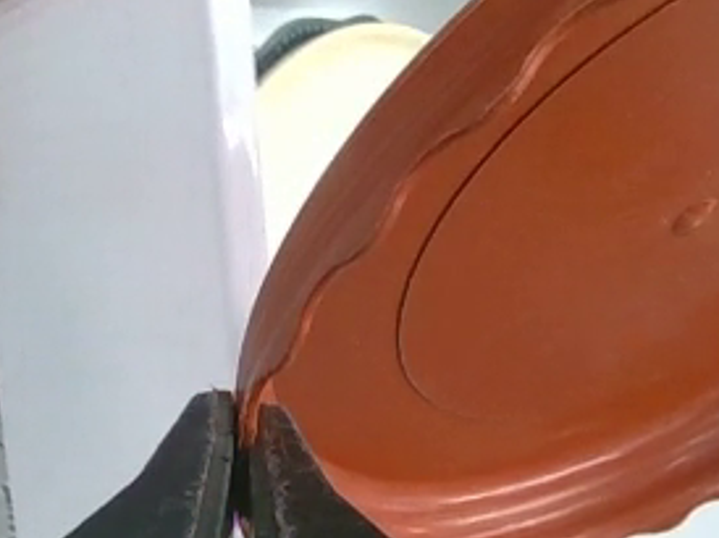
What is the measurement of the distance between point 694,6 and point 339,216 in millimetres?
54

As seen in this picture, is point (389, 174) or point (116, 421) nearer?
point (389, 174)

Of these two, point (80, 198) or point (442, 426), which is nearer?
point (442, 426)

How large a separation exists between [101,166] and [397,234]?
5.47 inches

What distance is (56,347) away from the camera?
290mm

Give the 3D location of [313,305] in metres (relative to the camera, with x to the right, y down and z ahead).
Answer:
(-0.006, 0.005, 0.129)

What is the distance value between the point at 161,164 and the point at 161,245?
0.019 m

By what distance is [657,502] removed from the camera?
0.219 metres

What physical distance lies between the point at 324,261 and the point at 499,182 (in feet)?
0.108

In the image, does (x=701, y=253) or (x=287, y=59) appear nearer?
(x=701, y=253)

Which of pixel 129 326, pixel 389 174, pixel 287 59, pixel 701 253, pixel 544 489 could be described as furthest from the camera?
pixel 287 59

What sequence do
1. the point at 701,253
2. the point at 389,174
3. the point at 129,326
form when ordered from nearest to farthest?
the point at 389,174 → the point at 701,253 → the point at 129,326

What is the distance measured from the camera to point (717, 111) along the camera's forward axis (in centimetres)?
15.5

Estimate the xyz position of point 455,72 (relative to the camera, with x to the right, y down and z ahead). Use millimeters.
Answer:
(10, -21, 114)

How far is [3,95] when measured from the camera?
0.988 feet

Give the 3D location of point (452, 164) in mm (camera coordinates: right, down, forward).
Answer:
(12, -14, 136)

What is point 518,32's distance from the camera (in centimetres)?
11.2

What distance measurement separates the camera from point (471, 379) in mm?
177

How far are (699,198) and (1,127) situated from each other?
21.2 cm

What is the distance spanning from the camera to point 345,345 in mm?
151

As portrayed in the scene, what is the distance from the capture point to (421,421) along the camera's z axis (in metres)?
0.180

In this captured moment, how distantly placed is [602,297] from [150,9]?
0.121 m

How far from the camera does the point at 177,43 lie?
22.5cm
